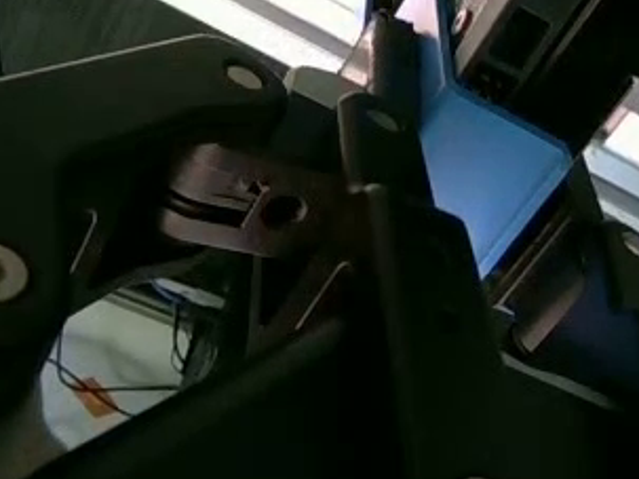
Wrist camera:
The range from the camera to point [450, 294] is 3.3 inches.
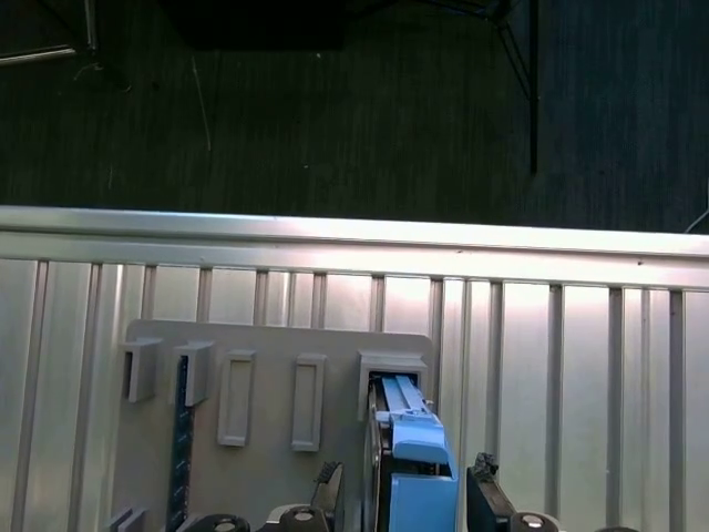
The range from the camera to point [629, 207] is 44.5 inches.
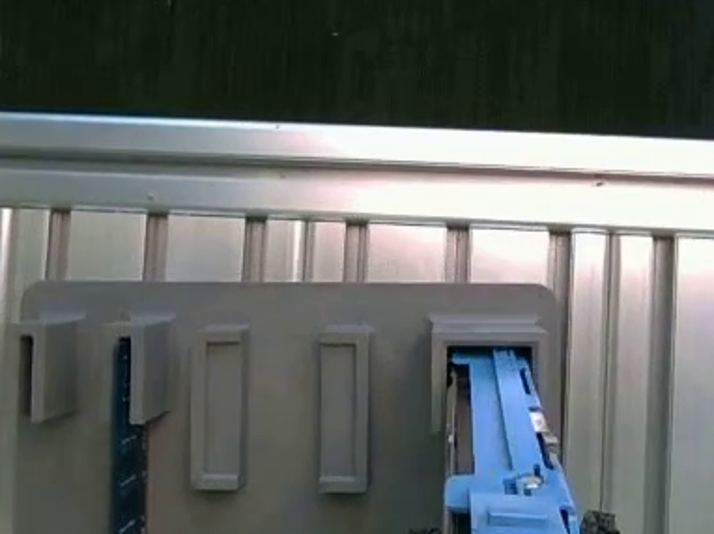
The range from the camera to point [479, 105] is 44.0 inches.
